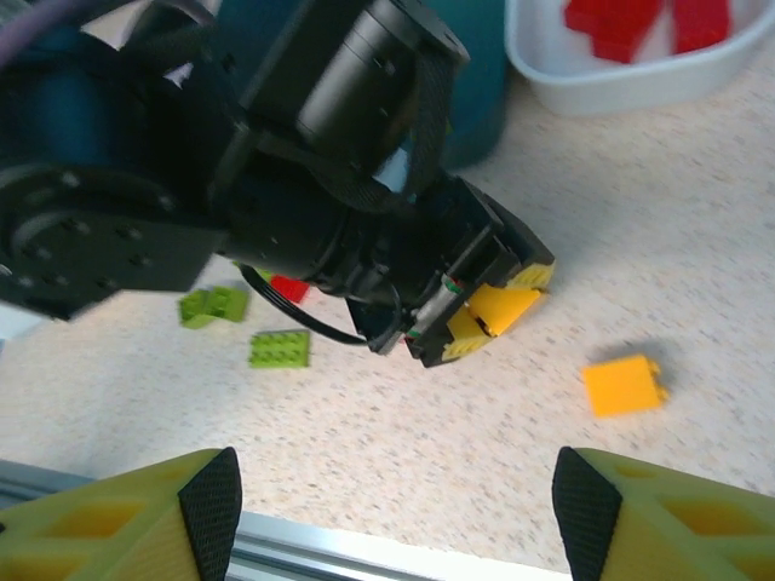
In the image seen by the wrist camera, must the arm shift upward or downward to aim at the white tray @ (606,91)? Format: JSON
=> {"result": "up"}
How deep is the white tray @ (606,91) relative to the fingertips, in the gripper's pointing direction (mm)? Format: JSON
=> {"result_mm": 275}
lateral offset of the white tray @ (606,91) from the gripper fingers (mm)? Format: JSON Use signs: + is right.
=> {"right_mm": 142}
